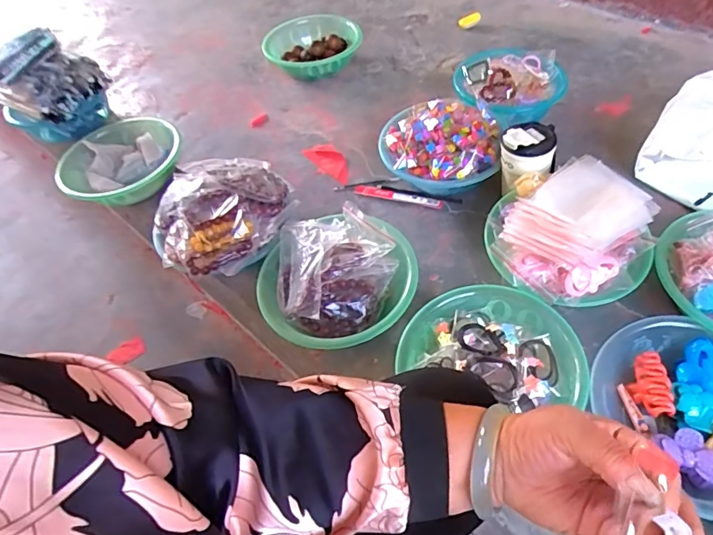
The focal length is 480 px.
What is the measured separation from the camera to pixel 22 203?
1.421 meters

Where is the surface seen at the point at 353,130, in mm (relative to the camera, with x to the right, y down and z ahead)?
(-4, -305, 1077)

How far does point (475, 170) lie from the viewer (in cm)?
82.3

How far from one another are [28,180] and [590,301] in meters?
1.581

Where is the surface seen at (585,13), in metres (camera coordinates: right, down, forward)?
(0.605, -0.672, 1.222)

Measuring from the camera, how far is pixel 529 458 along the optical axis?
11.44 inches

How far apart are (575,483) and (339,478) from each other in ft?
0.504

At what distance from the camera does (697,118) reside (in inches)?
29.22

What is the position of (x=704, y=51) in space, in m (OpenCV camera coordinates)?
(0.870, -0.540, 1.127)

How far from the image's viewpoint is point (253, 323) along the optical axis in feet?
2.946

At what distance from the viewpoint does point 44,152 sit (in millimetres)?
1617

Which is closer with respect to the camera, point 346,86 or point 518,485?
point 518,485

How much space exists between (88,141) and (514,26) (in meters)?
1.074

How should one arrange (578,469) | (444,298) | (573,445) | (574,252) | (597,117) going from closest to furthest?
1. (573,445)
2. (578,469)
3. (574,252)
4. (444,298)
5. (597,117)

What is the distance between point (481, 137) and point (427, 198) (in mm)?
147

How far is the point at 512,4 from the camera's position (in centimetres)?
132.5

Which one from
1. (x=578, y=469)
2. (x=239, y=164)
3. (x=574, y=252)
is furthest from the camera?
(x=239, y=164)

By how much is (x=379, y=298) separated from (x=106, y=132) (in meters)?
0.776

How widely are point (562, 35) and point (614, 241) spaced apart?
0.804 m

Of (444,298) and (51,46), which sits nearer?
(444,298)

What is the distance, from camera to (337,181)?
0.970m

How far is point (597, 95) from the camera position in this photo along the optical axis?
1.019 m

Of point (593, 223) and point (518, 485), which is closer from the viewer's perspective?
point (518, 485)
